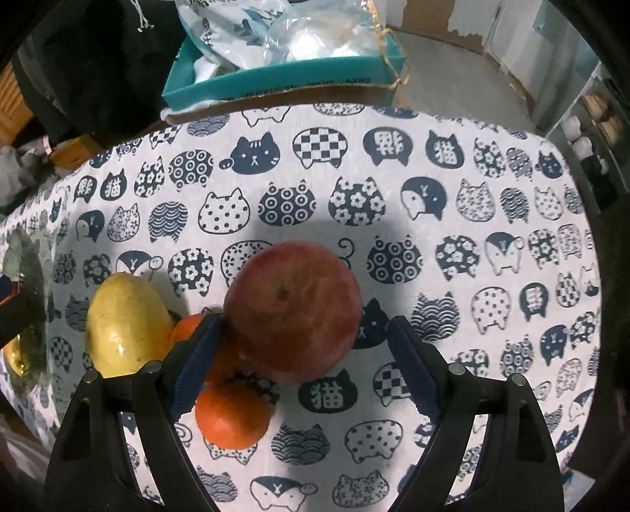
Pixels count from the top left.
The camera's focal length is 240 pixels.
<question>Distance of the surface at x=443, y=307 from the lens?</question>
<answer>15.1 cm</answer>
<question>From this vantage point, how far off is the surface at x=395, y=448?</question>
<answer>12.4 cm</answer>
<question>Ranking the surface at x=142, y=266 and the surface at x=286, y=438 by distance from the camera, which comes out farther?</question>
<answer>the surface at x=142, y=266</answer>
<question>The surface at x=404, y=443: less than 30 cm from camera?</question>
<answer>yes</answer>
